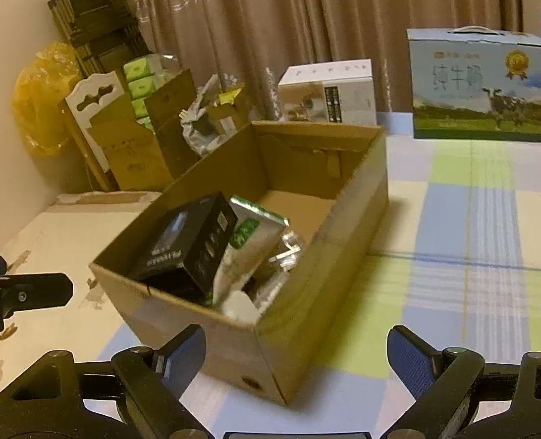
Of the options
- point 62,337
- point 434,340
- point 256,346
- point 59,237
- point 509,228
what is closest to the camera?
point 256,346

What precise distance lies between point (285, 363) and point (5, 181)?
1598 millimetres

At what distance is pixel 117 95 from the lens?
1.49 metres

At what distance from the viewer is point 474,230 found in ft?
1.47

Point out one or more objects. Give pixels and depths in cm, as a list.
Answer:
- open cardboard box (338,218): 34.5 cm
- green-and-white pouch (248,237): 44.1 cm
- black product box (184,242): 34.7 cm

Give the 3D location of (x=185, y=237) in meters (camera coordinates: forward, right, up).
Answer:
(0.358, -0.084, -0.017)

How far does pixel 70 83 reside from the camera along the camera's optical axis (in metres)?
1.31

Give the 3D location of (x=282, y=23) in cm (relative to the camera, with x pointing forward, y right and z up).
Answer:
(153.8, 4.0, 90.4)

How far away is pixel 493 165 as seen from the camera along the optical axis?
21.87 inches

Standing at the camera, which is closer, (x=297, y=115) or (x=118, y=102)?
(x=297, y=115)

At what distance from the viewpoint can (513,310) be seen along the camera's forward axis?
336mm

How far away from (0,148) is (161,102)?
0.79 metres

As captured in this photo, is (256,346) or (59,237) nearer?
(256,346)

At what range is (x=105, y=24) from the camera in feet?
5.32

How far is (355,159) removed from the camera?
0.50 metres

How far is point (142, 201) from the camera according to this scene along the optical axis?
1301 mm

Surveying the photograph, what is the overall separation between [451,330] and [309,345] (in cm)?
15.1

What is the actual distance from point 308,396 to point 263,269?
0.558 ft
